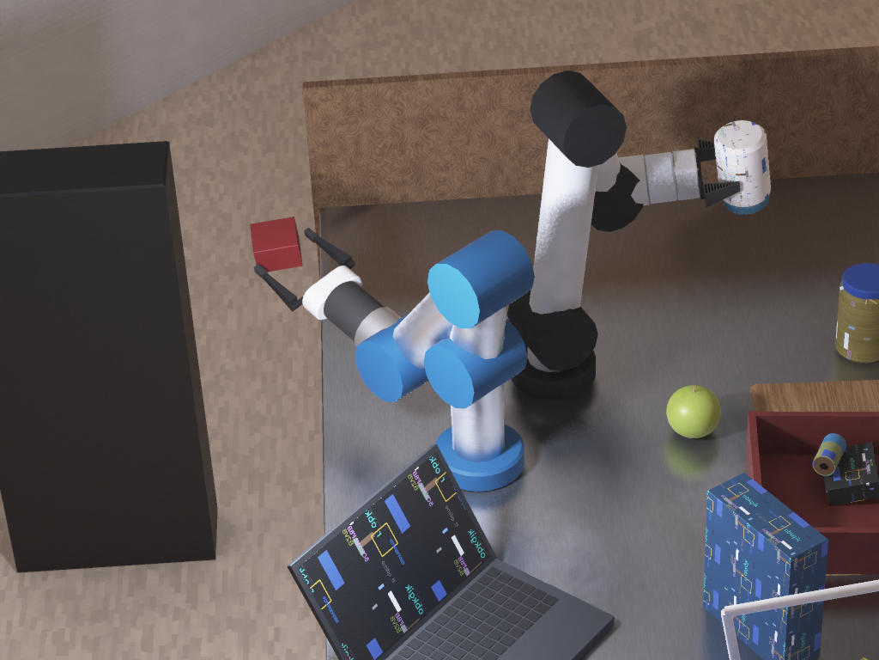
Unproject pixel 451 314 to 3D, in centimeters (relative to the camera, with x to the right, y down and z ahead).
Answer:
(1.7, -2.2, 307.4)

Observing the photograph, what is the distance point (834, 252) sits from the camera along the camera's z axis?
145.18 inches

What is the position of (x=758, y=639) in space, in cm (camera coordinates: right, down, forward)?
(41.4, 40.1, 293.7)

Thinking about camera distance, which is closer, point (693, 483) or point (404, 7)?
point (693, 483)

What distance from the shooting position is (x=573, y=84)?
318.9 cm

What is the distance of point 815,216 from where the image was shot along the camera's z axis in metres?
3.775

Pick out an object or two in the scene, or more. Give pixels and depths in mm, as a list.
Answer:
- box [763, 567]: 2861 mm
- battery [829, 455]: 3159 mm

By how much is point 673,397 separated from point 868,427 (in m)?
0.282

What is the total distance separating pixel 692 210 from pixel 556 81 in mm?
673

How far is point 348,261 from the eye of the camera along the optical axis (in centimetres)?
338.5

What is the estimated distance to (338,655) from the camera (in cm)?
291.5

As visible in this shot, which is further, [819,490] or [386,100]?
[386,100]

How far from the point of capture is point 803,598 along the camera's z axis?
8.114 ft

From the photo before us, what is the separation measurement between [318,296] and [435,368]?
261mm

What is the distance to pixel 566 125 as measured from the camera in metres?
3.145

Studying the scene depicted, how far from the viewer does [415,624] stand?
9.841 ft

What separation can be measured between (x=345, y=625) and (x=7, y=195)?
1122 millimetres
